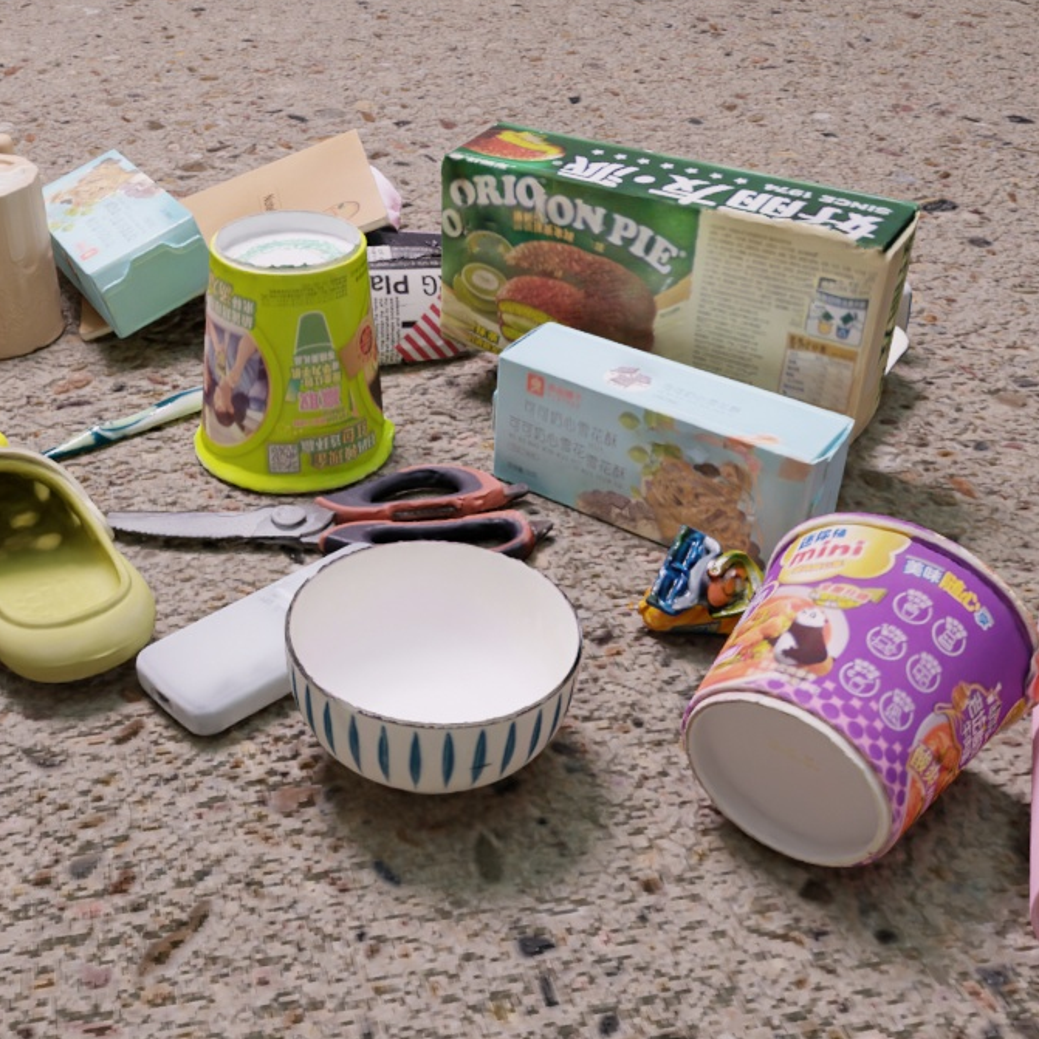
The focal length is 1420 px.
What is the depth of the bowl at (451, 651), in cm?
57.1
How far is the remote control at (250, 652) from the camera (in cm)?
63.5
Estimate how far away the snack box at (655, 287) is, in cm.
74.6
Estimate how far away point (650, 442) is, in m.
0.68
